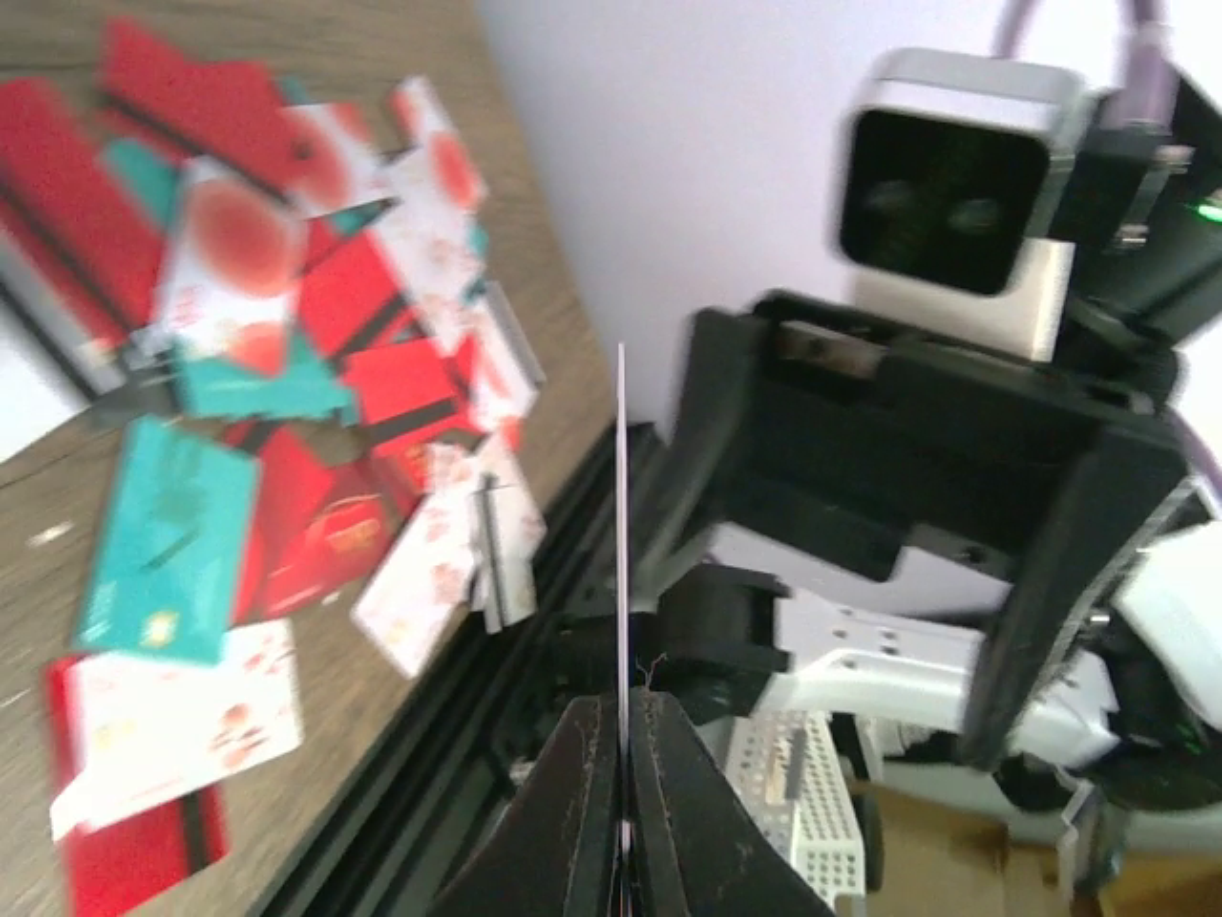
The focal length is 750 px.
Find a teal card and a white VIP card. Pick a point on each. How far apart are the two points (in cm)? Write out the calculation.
Teal card: at (172, 545), depth ≈ 27.8 cm
White VIP card: at (163, 730), depth ≈ 26.2 cm
Gap across the image ≈ 6.4 cm
Depth gap = 27.8 - 26.2 = 1.6 cm
Straight-line distance = sqrt(gap across the image^2 + depth gap^2) = sqrt(6.4^2 + 1.6^2) = 6.6 cm
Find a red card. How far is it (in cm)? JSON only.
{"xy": [79, 224], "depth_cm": 26.8}
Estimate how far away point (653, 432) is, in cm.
76.1
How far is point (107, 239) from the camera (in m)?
0.28
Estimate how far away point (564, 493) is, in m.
0.57
